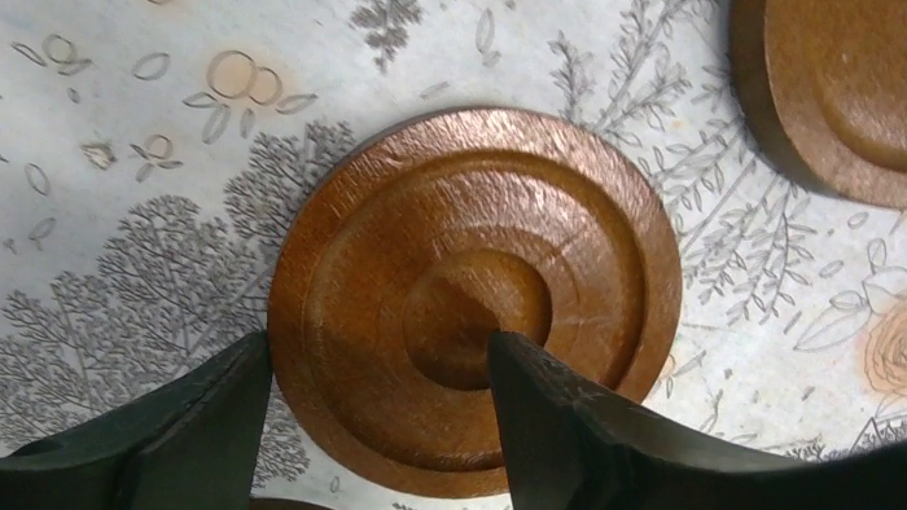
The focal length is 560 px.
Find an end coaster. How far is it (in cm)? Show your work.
Position in the image: (483, 227)
Edges: (294, 412), (643, 179)
Apparent size = √((643 − 294)² + (412 − 179)²) = 420 px
Physical size ≈ 11.1 cm
Depth = focal length × physical size / apparent size = 560 × 11.1 / 420 = 14.8 cm
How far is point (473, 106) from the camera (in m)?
0.136
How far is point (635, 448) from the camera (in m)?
0.072
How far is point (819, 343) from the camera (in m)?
0.173
